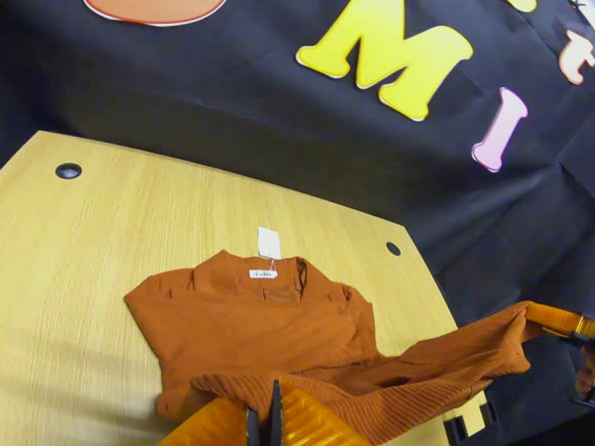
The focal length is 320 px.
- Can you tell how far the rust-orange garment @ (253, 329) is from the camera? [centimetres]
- About 41.6cm from the camera.
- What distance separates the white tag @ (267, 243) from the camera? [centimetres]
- The camera is 60.8cm from the white tag @ (267, 243).
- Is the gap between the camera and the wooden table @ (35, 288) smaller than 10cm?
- no
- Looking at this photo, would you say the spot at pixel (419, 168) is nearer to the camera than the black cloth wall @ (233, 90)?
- no
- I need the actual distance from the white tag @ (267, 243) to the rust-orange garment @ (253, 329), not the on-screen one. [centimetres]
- Looks like 22.9cm.
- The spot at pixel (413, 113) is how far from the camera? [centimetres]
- Looks like 70.0cm.
